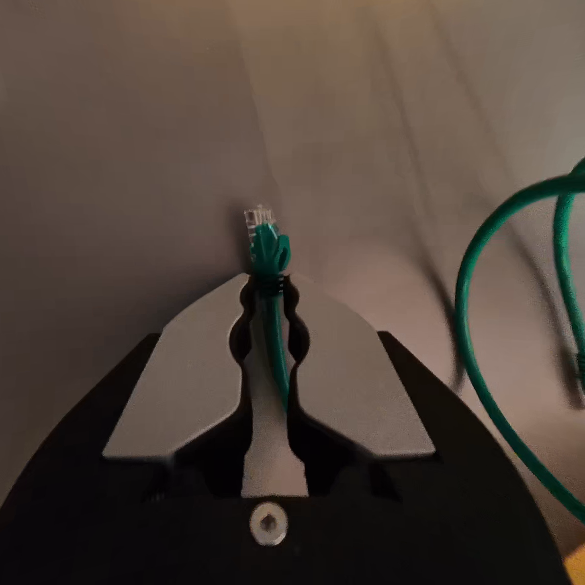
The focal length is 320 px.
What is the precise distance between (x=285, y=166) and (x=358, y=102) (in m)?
0.05

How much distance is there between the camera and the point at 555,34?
0.681ft

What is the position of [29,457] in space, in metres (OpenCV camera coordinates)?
(-0.102, 0.064, 0.118)

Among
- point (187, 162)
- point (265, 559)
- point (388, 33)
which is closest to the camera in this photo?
point (265, 559)

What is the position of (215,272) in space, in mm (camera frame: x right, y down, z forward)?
(-35, -9, 142)

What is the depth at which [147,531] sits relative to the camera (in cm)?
4.7

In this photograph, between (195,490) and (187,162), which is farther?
(187,162)

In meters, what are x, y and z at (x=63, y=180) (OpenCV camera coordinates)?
(-0.091, -0.044, 0.123)

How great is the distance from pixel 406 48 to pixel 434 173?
0.07m

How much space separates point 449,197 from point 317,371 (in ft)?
0.48

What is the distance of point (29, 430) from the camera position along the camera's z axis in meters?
0.12

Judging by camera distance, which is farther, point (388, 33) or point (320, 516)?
point (388, 33)

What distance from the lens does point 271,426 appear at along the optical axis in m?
0.15

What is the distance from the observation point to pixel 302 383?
0.260 feet

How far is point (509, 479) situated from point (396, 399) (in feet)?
0.08

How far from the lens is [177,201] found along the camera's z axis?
0.14m

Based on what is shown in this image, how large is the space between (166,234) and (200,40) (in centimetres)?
8.6

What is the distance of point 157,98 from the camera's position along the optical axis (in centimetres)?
13.5

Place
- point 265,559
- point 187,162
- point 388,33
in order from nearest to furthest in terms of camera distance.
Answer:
point 265,559, point 187,162, point 388,33

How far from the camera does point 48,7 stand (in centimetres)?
12.2

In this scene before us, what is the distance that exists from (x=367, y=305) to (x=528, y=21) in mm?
195

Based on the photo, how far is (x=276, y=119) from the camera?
0.15 meters
